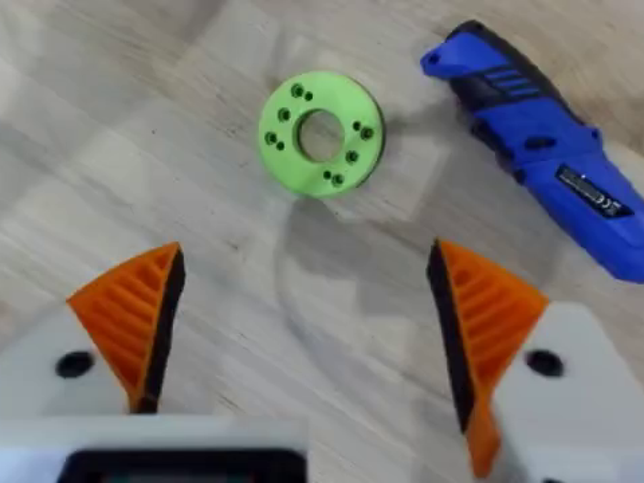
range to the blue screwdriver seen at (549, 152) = 12 inches
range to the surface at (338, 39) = 14 inches
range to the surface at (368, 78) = 14 inches
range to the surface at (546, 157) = 12 inches
